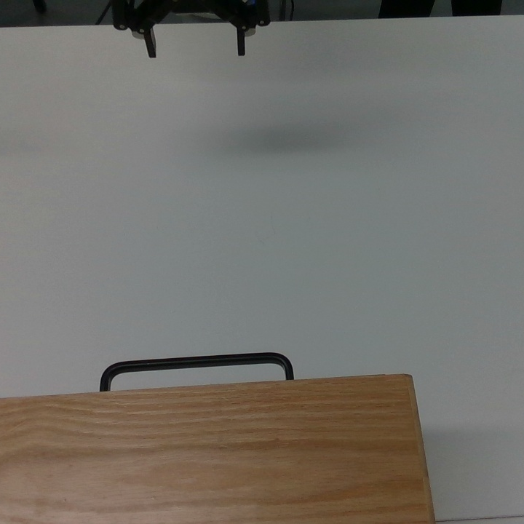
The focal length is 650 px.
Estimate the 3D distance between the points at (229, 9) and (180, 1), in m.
0.05
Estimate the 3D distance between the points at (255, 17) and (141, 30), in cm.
11.4
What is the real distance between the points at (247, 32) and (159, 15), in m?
0.09
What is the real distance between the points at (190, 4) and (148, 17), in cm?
4.2
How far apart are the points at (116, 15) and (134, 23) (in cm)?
2.2
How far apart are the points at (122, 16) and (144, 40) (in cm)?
4.3
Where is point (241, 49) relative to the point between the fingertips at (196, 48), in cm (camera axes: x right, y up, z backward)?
4.8, -0.5, 1.1
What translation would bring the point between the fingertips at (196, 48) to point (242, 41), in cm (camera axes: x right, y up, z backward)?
5.0, 0.2, 1.5
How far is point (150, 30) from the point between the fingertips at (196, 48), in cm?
5.4
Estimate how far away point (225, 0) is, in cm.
63.3
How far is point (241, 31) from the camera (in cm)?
65.3
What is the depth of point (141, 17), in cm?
63.2
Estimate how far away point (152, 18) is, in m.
0.62
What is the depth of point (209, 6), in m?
0.61
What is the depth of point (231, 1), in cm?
62.9
